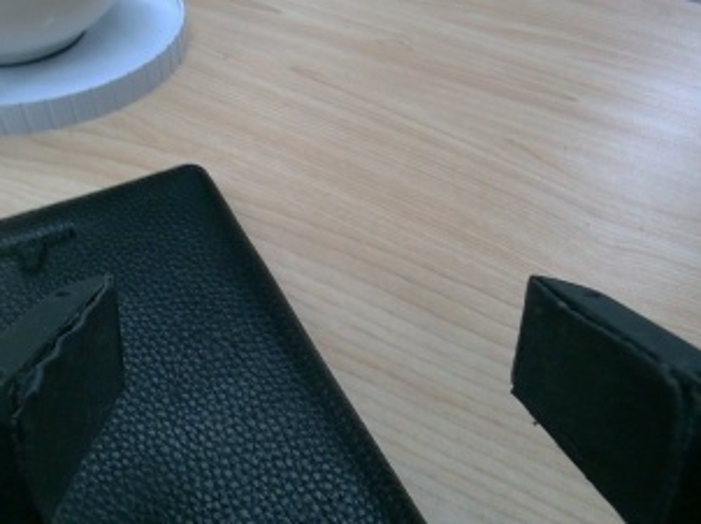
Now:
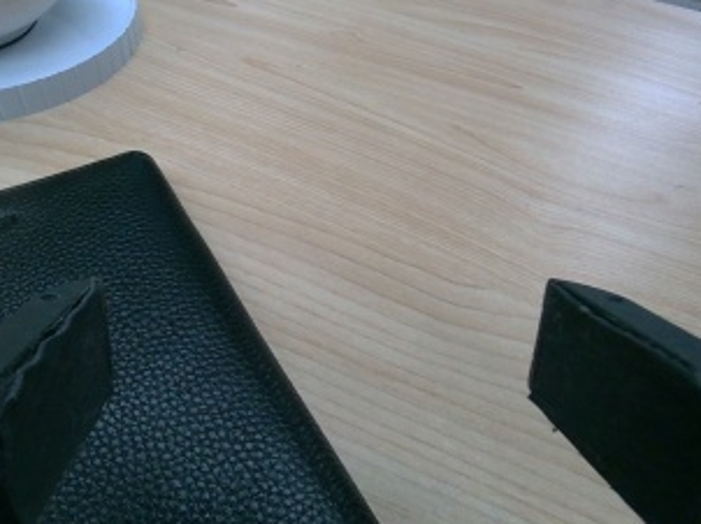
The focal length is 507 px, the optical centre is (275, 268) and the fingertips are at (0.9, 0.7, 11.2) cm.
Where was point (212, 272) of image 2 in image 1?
[270, 291]
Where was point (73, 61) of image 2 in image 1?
[123, 69]
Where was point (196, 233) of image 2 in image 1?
[251, 248]
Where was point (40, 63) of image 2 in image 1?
[91, 71]
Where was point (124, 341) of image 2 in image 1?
[186, 363]
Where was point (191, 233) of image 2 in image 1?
[247, 248]
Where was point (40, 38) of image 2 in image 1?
[91, 46]
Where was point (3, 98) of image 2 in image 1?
[55, 107]
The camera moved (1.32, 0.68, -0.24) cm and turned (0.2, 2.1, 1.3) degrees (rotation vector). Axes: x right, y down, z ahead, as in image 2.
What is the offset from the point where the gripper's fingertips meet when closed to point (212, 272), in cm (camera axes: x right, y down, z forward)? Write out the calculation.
Same point in image 1: (270, 291)
Lens distortion: small
Corrected for the turn = (270, 291) rotated by (-0.2, -2.1, -1.3) degrees = (252, 293)
Disparity in x = 252 - 212 = 40 px
Pixels from centre = 252 - 275 = -23 px
Depth = (focal length * move right - pixels from centre * move ahead) / disparity = (507 * 1.32 - (-23) * (-0.24)) / 40 = (669.24 - 5.52) / 40 = 663.72 / 40 = 16.6 cm
Right of the camera = (x - centre x) * depth / focal length = (212 - 275) * 16.6 / 507 = -2.1 cm
Down from the camera = (y - centre y) * depth / focal length = (272 - 268) * 16.6 / 507 = 0.1 cm
From the fingertips = (right, down, depth) - fingertips = (-2.1, 0.1, 16.6) - (0.9, 0.7, 11.2) = (-3.0, -0.6, 5.4) cm
Would closing now pinch that exact spot? no
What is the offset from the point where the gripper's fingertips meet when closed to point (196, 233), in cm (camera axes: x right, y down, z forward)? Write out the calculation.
Same point in image 1: (251, 248)
Lens distortion: small
Corrected for the turn = (251, 248) rotated by (-0.2, -2.1, -1.3) degrees = (232, 250)
Disparity in x = 232 - 196 = 36 px
Pixels from centre = 232 - 275 = -43 px
Depth = (focal length * move right - pixels from centre * move ahead) / disparity = (507 * 1.32 - (-43) * (-0.24)) / 36 = (669.24 - 10.32) / 36 = 658.92 / 36 = 18.3 cm
Right of the camera = (x - centre x) * depth / focal length = (196 - 275) * 18.3 / 507 = -2.9 cm
Down from the camera = (y - centre y) * depth / focal length = (233 - 268) * 18.3 / 507 = -1.3 cm
From the fingertips = (right, down, depth) - fingertips = (-2.9, -1.3, 18.3) - (0.9, 0.7, 11.2) = (-3.8, -2.0, 7.1) cm
Would closing now pinch that exact spot? no
